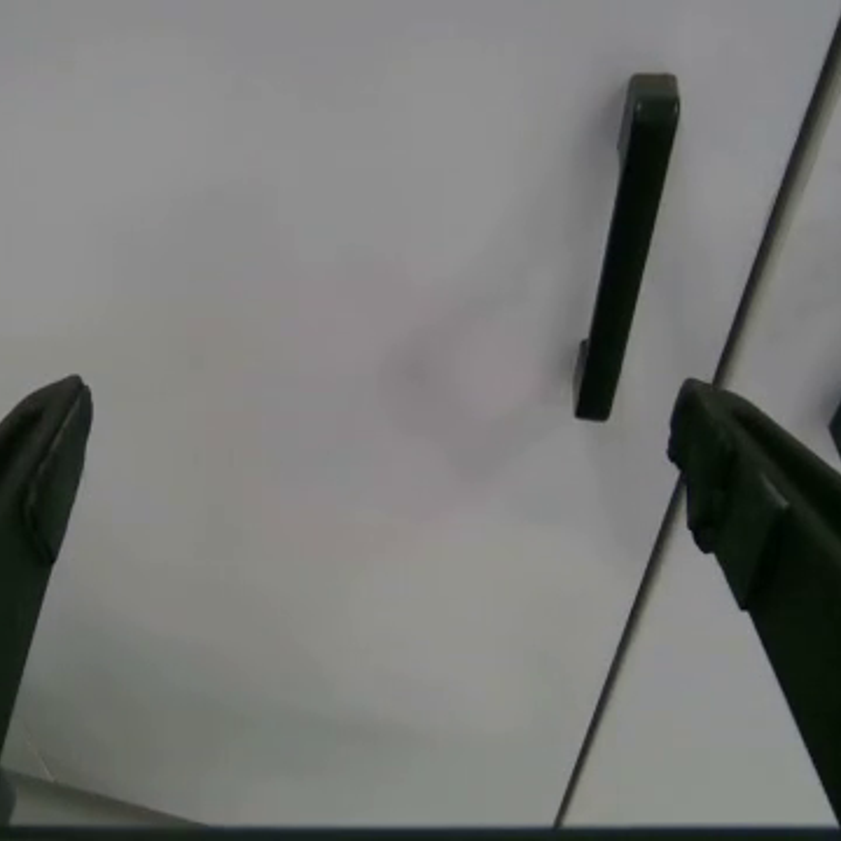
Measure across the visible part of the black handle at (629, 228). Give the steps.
Physical size: about 10.7 cm
Opposite edges: (594, 419), (657, 76)
Size in the image = sqrt((657 - 594)^2 + (419 - 76)^2) = 349 px
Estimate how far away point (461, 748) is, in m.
0.430
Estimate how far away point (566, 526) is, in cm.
31.1
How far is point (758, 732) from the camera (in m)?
0.351
